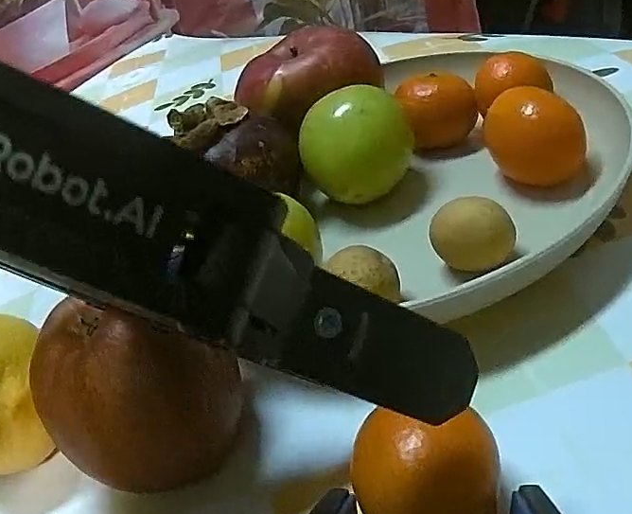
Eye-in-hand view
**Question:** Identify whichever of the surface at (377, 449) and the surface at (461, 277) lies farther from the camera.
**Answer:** surface at (461, 277)

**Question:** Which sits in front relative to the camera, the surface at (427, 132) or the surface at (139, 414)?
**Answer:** surface at (139, 414)

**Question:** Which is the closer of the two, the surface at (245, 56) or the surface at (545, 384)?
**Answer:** surface at (545, 384)

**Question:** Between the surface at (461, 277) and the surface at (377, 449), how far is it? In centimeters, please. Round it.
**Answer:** 10

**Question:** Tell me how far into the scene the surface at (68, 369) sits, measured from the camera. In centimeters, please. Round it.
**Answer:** 18

